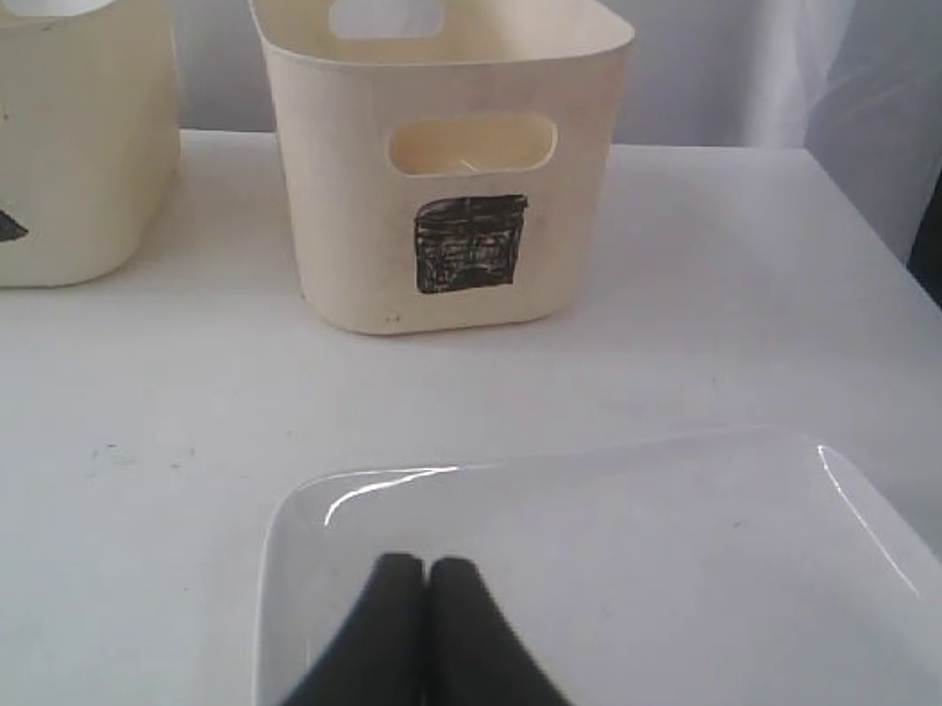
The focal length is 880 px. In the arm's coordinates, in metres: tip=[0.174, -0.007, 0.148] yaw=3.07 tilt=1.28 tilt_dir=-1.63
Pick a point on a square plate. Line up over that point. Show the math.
Square plate: at (624, 578)
Where the gripper would land: below the picture
Gap right in the picture ≈ 0.073 m
Gap up in the picture ≈ 0.150 m
Picture right, in the arm's axes = (cos(yaw), sin(yaw)) = (cos(3.07), sin(3.07)) = (-0.997, 0.072)
Picture up, in the arm's axes = (-sin(yaw), cos(yaw)) = (-0.072, -0.997)
Move = gap right × picture right + gap up × picture up = 0.073 × (-0.997, 0.072) + 0.150 × (-0.072, -0.997) = (-0.084, -0.144) m
Target = tip + move = (0.174, -0.007) + (-0.084, -0.144) = (0.090, -0.151) m
Distance to move = √((-0.084)² + (-0.144)²) = 0.167 m
Lined up to begin with (within 0.02 m)? 0.167 ≥ 0.02, so no
